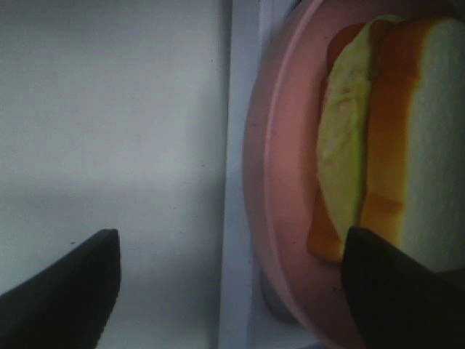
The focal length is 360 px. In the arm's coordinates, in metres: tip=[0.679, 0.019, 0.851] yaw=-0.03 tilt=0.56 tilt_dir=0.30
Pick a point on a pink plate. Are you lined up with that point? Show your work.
Pink plate: pixel (280, 183)
Spot straight below the gripper: (134, 185)
Error right in the image: about 0.059 m
Error up in the image: about 0.006 m
Image right, in the arm's axes = (cos(yaw), sin(yaw)) = (cos(-0.03), sin(-0.03)) = (1.000, -0.030)
Image up, in the arm's axes = (-sin(yaw), cos(yaw)) = (0.030, 1.000)
Move = error right * image right + error up * image up = 0.059 * (1.000, -0.030) + 0.006 * (0.030, 1.000) = (0.059, 0.004) m
New position = tip + move = (0.679, 0.019) + (0.059, 0.004) = (0.738, 0.023) m
Length of the move = sqrt(0.059^2 + 0.004^2) = 0.059 m
Lined up (within 0.02 m)? 0.059 >= 0.02, so no
